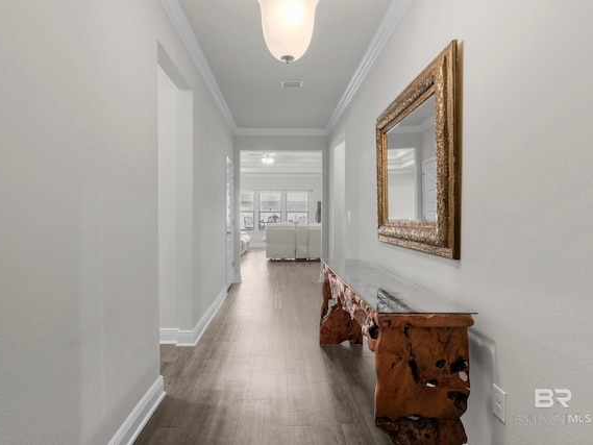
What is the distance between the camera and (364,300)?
1737 millimetres

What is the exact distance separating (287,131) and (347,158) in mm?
1867

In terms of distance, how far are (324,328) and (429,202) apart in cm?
157

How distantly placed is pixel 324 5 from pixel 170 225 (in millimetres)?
2074

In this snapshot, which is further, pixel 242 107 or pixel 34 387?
pixel 242 107

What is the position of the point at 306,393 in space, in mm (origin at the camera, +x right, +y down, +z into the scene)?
(63, 1062, 2261)

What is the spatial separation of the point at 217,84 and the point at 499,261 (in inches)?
134

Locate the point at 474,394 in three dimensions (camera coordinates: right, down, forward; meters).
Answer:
(0.77, 0.74, 1.59)

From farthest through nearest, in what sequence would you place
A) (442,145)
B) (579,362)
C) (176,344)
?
1. (176,344)
2. (442,145)
3. (579,362)

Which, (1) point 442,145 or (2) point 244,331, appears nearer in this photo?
(1) point 442,145

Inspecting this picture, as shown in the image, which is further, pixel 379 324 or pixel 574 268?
pixel 379 324

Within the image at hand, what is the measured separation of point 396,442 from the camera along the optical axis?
1.54 meters

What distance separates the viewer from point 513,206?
133 cm

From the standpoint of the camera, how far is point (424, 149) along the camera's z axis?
6.95 ft

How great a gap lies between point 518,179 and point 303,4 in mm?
1143

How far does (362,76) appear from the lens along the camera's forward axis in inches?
138

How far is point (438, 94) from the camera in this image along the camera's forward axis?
1.82 m

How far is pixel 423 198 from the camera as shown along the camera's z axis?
213 centimetres

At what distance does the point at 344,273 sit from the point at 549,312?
1.49 metres

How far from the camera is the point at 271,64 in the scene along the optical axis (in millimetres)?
3375

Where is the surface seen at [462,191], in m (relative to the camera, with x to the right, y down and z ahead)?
(0.76, -0.14, 1.69)

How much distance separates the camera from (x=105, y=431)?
59.9 inches

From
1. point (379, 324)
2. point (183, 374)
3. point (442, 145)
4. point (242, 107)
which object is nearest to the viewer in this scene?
point (379, 324)
